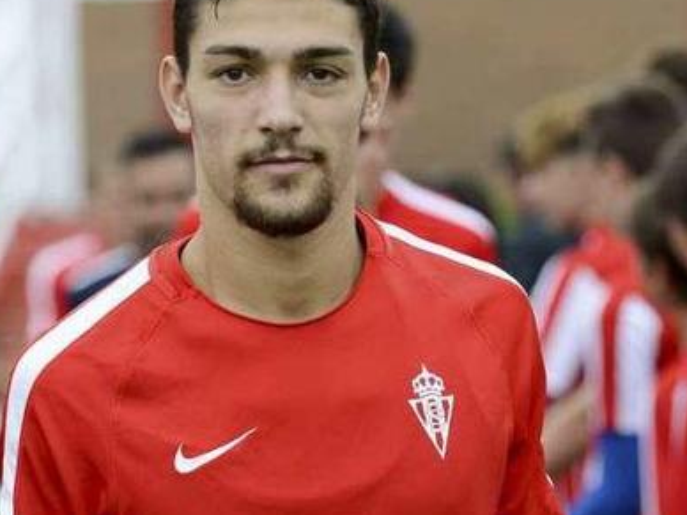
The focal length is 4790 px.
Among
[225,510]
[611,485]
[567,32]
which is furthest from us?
[567,32]

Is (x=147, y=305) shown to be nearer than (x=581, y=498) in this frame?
Yes

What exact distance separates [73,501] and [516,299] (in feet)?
2.45

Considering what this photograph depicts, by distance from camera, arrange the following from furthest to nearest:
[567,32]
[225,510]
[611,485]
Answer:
1. [567,32]
2. [611,485]
3. [225,510]

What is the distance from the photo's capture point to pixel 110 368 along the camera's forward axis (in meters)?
6.16

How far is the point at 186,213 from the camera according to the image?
1104cm

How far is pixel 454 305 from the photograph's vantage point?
21.1 ft

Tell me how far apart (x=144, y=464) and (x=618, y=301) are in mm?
7689

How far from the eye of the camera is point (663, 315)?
1333 centimetres

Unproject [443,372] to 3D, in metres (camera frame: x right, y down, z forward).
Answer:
(0.13, 0.15, 6.29)

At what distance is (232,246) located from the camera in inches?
248

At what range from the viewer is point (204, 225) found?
20.9 feet

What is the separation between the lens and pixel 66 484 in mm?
6115

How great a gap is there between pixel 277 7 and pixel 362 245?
0.47 metres

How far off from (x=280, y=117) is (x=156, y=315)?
360 mm

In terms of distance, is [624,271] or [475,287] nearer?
[475,287]

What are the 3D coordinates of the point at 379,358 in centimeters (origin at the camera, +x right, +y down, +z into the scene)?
(5, 13, 627)

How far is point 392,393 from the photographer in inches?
245

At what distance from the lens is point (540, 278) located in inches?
798

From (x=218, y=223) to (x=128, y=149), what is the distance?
934cm

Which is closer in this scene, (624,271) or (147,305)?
(147,305)

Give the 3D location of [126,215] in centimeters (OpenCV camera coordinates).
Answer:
(-76, -15, 1667)

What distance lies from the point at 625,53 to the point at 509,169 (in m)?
28.3
